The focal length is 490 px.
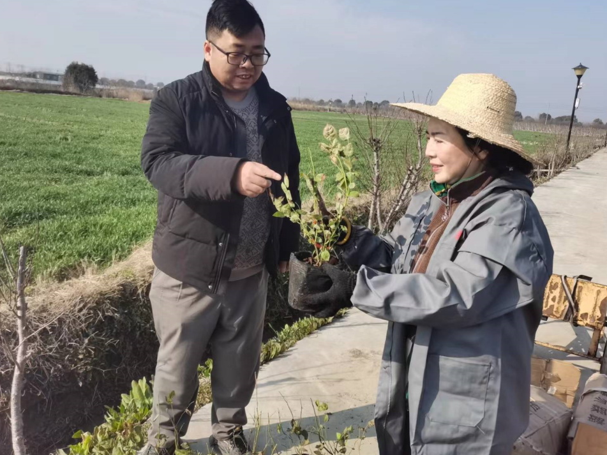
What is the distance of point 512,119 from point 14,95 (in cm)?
4059

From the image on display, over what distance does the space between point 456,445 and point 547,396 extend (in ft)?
4.45

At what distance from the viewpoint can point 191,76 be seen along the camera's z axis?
2.02 m

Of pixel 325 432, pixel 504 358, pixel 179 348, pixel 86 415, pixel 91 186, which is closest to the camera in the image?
pixel 504 358

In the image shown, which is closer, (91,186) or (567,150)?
(91,186)

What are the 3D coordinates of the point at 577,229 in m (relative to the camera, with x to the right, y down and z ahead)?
(4.55, 0.03, 8.17)

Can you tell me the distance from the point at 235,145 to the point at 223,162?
410mm

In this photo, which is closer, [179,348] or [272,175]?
[272,175]

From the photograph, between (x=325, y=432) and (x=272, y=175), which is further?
(x=325, y=432)

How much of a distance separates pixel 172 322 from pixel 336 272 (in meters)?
0.82

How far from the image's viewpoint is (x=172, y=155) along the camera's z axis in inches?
72.3

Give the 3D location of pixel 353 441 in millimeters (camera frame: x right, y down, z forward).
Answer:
(280, 1187, 2729)

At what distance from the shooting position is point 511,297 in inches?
55.4

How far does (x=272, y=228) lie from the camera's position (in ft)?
7.19

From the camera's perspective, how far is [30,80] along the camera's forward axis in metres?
52.9

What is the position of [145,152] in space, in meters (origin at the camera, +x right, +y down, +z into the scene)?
(-0.61, -0.29, 1.90)

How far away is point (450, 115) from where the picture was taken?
154 cm

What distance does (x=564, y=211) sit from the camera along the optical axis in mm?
9694

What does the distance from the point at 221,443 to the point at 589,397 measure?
1826 mm

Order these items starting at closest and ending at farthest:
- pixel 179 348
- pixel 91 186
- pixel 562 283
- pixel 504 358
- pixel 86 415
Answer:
pixel 504 358
pixel 179 348
pixel 562 283
pixel 86 415
pixel 91 186

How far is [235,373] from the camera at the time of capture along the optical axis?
2232 millimetres

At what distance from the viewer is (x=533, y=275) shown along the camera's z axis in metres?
1.37

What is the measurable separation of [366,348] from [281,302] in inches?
81.0
